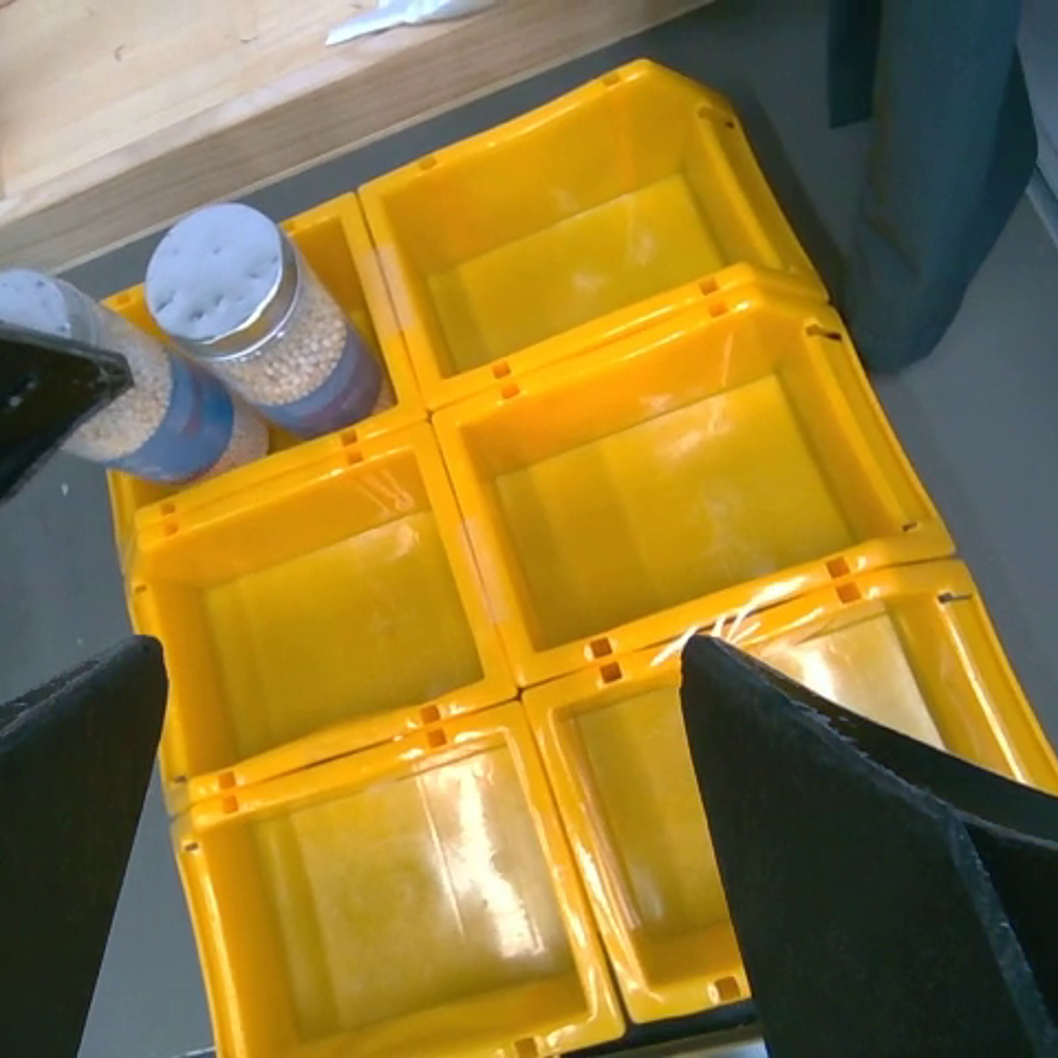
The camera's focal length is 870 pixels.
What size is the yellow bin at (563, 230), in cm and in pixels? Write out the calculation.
Actual size ~ 17.6 cm
Edges: (389, 281), (758, 171)
Size in the image = sqrt((758 - 389)**2 + (281 - 171)**2) = 385 px
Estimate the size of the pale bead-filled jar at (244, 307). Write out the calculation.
Actual size ~ 10.6 cm
Edges: (177, 223), (339, 427)
Size in the image = sqrt((339 - 177)**2 + (427 - 223)**2) = 260 px
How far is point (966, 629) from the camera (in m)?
0.314
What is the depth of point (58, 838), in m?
0.106
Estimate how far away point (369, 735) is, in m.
0.335
